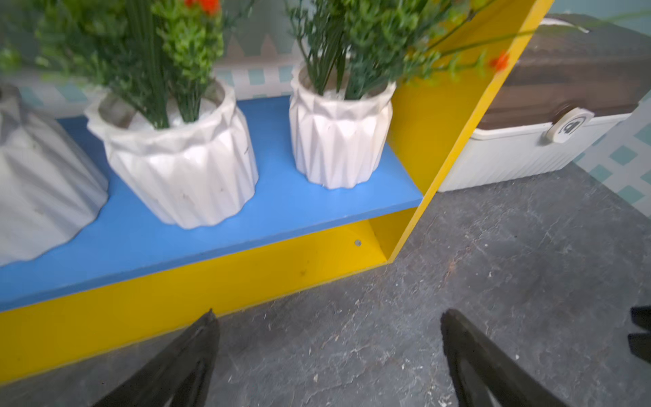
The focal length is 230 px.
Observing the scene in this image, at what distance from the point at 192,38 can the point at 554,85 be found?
1.379 ft

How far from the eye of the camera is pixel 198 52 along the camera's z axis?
109 mm

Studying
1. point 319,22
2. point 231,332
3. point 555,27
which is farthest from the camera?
point 555,27

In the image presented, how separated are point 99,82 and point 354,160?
0.157 m

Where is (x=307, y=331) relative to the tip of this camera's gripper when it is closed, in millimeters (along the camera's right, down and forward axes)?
(-25, 99, 175)

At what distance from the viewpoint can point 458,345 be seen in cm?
7.9

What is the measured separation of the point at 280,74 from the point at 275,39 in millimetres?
59

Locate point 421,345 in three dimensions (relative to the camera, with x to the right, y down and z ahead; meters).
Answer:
(0.111, 0.165, 0.272)

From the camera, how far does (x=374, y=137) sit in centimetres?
18.7

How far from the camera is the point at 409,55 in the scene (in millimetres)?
127

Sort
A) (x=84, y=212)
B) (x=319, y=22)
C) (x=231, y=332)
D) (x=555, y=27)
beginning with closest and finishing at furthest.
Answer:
(x=319, y=22)
(x=84, y=212)
(x=231, y=332)
(x=555, y=27)

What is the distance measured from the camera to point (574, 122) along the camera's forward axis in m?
0.334

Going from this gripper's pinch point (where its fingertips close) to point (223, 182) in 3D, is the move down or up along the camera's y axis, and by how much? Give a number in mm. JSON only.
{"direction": "up", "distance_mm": 60}

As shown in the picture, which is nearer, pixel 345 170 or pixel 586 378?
pixel 345 170

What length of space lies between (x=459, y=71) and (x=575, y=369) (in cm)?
35.9

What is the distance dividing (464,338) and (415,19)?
0.128 m

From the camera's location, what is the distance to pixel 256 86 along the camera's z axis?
0.473 metres

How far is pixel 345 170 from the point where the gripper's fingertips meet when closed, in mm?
129

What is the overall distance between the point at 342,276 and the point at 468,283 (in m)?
0.180

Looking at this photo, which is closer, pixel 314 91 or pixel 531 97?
pixel 314 91

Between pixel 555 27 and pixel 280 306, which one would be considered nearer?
pixel 280 306

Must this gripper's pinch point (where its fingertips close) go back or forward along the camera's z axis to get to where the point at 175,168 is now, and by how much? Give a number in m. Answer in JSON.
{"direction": "forward", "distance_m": 0.043}

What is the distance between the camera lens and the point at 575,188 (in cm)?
46.0

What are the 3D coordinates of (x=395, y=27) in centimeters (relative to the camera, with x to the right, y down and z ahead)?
(3.4, -8.0, 11.4)

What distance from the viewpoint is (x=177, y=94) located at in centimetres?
14.5

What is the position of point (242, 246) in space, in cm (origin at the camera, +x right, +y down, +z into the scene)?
(-6.9, 3.7, 18.3)

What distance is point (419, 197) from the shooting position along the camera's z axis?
22.0 centimetres
